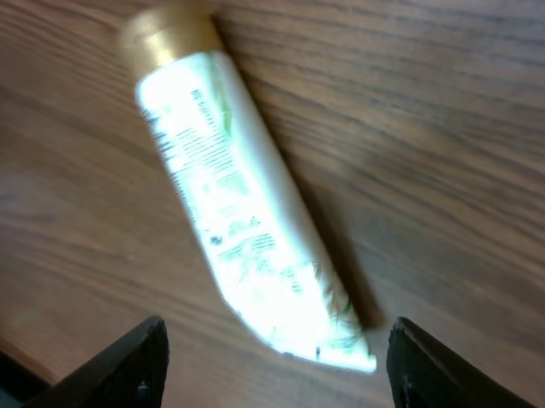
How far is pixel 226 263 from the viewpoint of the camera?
0.195 meters

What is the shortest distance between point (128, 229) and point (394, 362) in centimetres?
22.5

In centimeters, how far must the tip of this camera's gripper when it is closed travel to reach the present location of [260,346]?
17.3

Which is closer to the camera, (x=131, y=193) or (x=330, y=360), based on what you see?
(x=330, y=360)

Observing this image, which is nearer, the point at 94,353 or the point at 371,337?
the point at 371,337

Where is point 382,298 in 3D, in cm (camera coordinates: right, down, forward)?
(6.2, 5.4, 20.9)

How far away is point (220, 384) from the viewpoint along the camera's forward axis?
0.282 metres

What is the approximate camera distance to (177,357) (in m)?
0.292

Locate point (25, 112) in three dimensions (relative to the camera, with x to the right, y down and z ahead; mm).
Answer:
(-185, -69, 276)

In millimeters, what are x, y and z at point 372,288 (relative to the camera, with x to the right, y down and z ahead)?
(57, 48, 209)

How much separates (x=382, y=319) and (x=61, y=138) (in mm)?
252

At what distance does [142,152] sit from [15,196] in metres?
0.150

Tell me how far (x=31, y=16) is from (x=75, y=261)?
0.602ft

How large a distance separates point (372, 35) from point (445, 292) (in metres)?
0.136

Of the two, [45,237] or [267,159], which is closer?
[267,159]

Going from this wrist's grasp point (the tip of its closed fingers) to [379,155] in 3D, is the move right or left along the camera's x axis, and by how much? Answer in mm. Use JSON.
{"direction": "right", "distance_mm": 54}

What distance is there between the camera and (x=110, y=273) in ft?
0.959

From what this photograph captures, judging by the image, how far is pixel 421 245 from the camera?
191 mm

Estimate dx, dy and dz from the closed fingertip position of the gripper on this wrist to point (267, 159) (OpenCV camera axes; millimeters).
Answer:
(-3, -56, 85)

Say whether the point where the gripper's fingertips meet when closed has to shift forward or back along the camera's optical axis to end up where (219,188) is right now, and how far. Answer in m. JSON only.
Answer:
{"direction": "forward", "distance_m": 0.084}

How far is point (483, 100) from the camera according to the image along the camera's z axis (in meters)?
0.161

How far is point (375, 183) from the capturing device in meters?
0.191

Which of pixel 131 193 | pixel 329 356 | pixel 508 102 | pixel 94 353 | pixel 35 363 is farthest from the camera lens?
pixel 35 363

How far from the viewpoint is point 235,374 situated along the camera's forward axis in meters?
0.272

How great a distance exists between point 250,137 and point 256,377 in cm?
18.1

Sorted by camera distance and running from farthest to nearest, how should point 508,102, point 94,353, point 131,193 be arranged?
1. point 94,353
2. point 131,193
3. point 508,102

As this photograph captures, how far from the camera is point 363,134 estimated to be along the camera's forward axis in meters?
0.186
